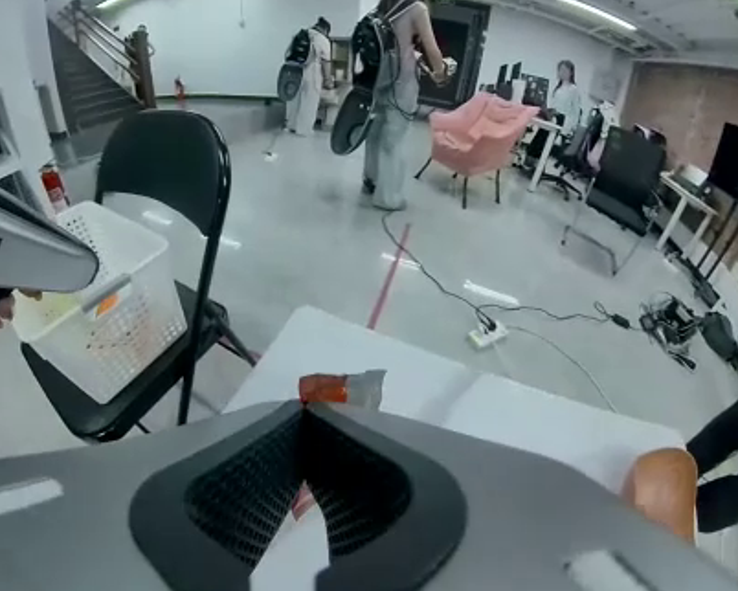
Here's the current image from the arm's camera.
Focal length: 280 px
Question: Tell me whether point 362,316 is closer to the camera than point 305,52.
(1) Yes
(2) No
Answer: 1

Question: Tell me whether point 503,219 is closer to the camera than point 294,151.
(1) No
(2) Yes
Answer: 2

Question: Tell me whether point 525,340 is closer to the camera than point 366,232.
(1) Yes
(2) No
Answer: 1

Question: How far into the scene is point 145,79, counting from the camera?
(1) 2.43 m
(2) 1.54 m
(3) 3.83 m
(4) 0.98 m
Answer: 1

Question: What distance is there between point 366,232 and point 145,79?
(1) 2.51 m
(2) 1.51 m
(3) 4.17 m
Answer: 3

